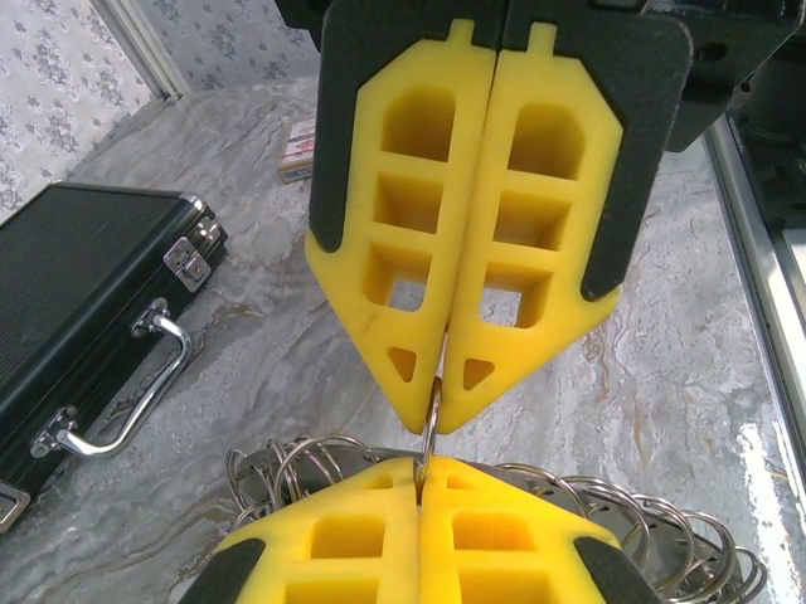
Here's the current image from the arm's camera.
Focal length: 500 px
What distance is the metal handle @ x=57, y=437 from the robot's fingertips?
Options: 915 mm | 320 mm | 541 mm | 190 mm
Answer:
320 mm
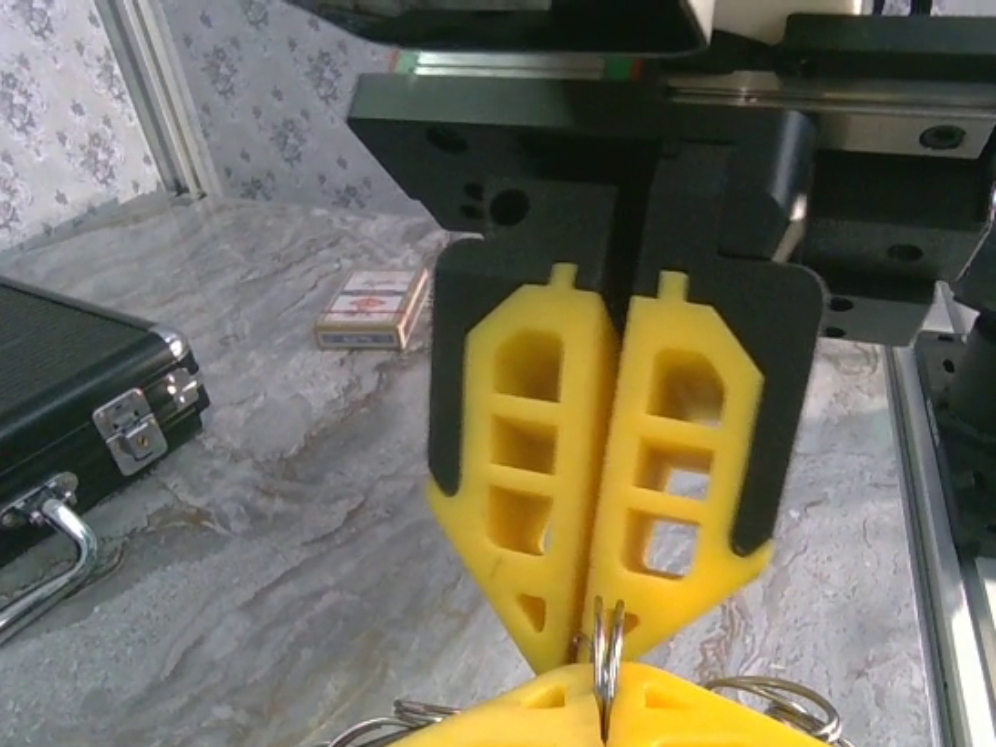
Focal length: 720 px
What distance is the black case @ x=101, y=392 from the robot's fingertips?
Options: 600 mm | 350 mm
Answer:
350 mm
